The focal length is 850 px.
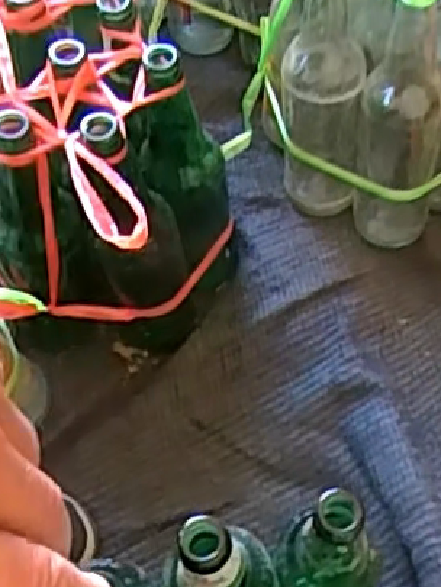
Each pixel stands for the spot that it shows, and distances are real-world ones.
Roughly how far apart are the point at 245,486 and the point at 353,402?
0.367 ft

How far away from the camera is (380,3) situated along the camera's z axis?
0.69m

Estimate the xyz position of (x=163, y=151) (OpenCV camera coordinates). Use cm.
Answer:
(-4.2, -10.9, 66.0)

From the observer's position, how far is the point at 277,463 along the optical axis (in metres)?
0.70

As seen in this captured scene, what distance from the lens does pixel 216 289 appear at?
2.553 ft

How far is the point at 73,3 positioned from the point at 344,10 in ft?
0.67

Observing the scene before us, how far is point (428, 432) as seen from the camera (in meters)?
0.68

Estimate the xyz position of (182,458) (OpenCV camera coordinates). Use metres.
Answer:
(-0.030, 0.136, 0.707)

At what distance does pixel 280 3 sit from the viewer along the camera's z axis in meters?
0.70

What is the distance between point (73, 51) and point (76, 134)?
0.07 metres

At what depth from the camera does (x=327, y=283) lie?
744mm

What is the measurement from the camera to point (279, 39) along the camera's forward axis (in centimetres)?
72.3

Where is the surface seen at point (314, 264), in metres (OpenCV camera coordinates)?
(0.084, -0.026, 0.753)

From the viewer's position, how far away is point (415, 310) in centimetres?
73.3

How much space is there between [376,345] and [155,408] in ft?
0.64

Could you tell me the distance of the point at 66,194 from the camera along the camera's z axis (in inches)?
26.15

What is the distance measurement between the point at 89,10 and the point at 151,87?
9.5cm
